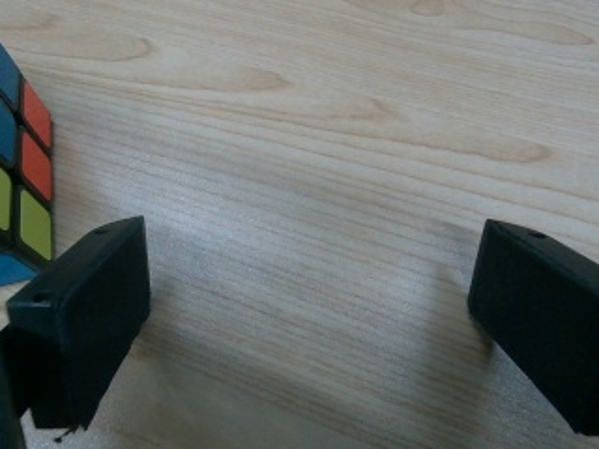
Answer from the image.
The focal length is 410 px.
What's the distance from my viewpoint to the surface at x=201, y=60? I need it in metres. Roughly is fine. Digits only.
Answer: 0.14
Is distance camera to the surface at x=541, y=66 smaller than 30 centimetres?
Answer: yes
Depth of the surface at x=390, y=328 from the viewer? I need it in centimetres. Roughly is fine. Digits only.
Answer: 10
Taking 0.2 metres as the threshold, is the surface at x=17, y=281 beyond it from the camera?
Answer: no
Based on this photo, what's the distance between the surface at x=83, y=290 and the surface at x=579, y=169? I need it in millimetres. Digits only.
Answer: 134
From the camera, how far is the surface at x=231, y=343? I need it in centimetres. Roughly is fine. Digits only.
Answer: 9
